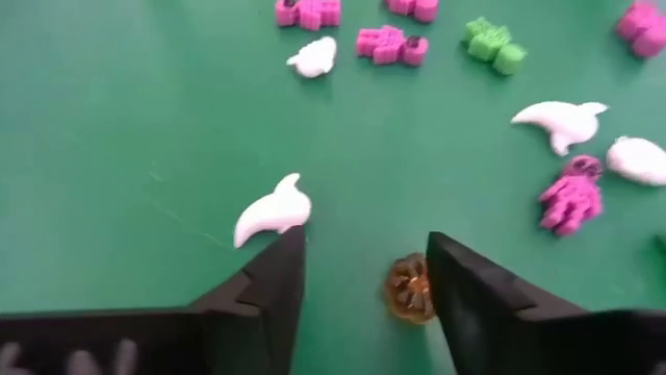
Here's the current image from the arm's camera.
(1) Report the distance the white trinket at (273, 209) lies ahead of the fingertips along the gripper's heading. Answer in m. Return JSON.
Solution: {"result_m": 0.024}
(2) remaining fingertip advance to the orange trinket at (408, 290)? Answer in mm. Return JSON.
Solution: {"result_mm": 6}
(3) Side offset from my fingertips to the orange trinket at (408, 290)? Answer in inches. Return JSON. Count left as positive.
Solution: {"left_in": -0.6}
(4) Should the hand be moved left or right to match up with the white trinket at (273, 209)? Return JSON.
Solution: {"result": "left"}
